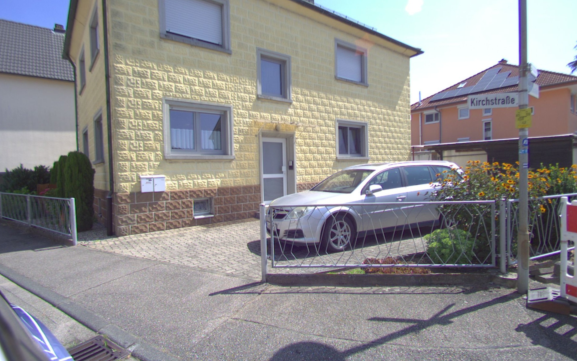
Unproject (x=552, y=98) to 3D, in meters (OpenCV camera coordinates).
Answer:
(19.07, -5.79, 22.49)

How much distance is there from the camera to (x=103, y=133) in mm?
8037

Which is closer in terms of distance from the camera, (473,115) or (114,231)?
(114,231)

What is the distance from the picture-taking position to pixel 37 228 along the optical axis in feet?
27.5

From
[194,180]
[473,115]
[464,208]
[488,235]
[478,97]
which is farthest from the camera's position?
[473,115]

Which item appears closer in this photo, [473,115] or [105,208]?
[105,208]

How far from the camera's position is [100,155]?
964cm

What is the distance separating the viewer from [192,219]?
7865 millimetres

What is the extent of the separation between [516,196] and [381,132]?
9329 mm

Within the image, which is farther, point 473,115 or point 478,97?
point 473,115

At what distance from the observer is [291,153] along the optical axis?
32.9 ft

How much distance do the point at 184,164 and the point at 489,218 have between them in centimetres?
648

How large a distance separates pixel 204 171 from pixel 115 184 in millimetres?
2074

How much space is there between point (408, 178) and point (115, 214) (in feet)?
20.7

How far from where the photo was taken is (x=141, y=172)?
7133 millimetres

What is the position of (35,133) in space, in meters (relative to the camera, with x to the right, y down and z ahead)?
(-13.19, -2.39, 15.90)

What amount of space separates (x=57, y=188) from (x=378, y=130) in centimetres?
1243

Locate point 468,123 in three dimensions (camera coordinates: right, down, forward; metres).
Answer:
(15.62, -4.83, 26.88)

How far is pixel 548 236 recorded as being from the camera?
15.0 feet

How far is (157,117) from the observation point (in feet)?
24.1

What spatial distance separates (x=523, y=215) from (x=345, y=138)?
8.40 metres

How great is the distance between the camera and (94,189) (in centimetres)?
800

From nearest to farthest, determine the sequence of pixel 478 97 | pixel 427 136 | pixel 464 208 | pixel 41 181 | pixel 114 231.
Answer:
pixel 478 97
pixel 464 208
pixel 114 231
pixel 41 181
pixel 427 136
